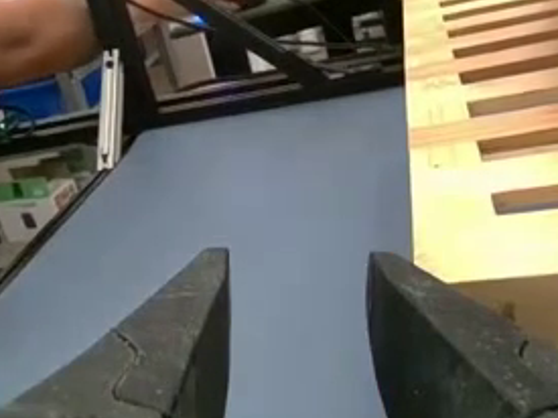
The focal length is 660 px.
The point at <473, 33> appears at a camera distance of 25.2 cm.
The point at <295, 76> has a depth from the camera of 80.6 cm.
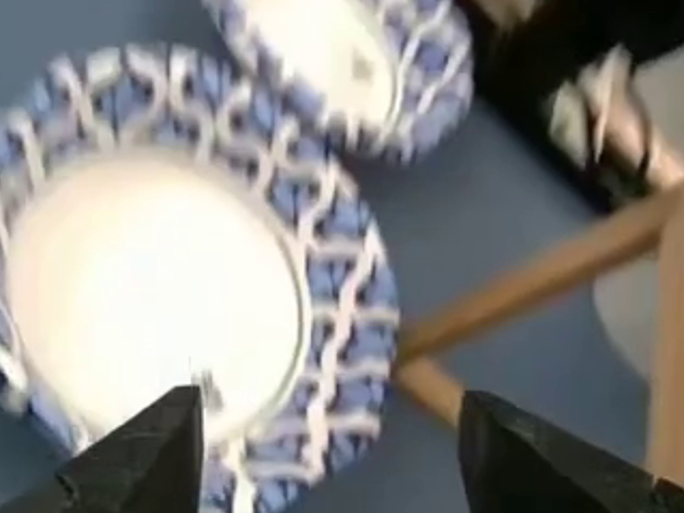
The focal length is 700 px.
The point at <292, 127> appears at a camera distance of 35.1 cm.
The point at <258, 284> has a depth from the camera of 32.9 cm.
